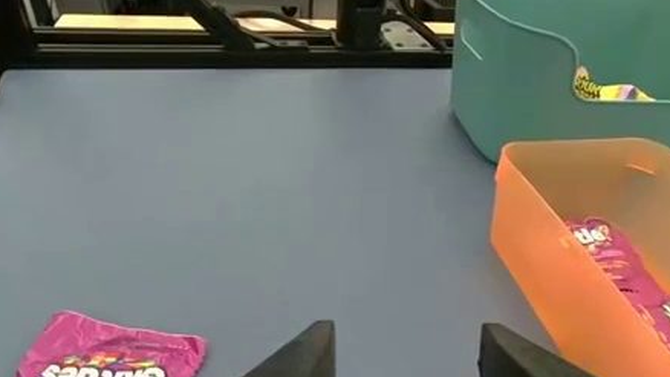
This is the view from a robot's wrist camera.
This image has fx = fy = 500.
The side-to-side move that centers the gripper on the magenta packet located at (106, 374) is 13.3cm left.
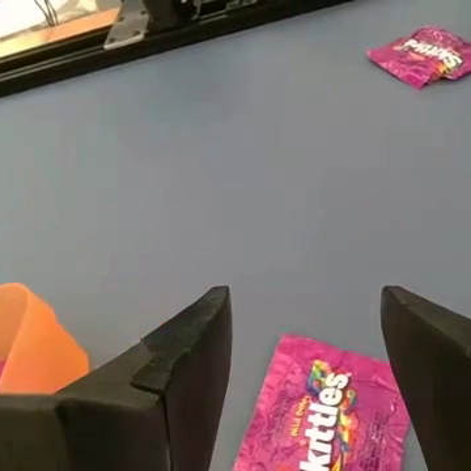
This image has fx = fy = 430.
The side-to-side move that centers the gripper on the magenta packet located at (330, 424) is 1.9cm right.
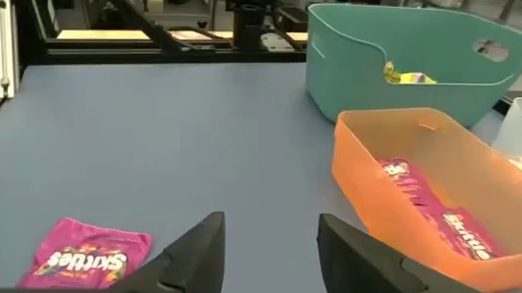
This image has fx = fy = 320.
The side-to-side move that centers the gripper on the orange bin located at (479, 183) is 21.0cm right.
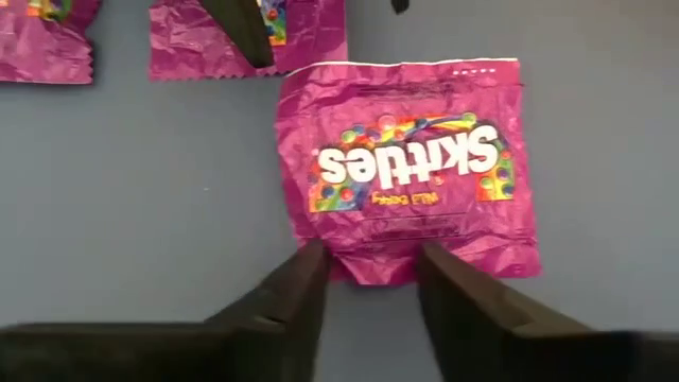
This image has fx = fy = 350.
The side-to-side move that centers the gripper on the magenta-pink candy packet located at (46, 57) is 10.8cm left.
